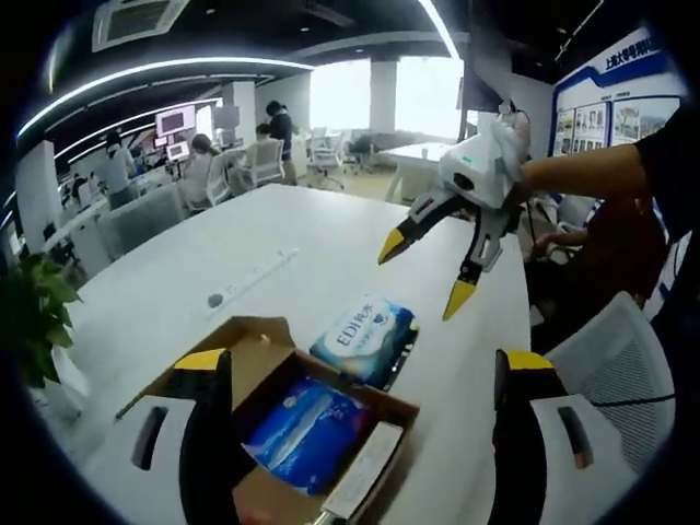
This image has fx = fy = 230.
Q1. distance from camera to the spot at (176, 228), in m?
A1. Somewhere near 0.710 m.

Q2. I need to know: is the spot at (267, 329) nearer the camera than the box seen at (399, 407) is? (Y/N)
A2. N

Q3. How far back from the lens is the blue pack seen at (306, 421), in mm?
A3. Somewhere near 189 mm.

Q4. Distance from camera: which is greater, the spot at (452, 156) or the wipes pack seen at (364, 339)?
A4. The farther one is the wipes pack seen at (364, 339).

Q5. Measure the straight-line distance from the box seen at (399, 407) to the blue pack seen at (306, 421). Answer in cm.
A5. It's about 9.7 cm.

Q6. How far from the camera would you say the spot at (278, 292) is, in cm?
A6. About 44.9 cm.

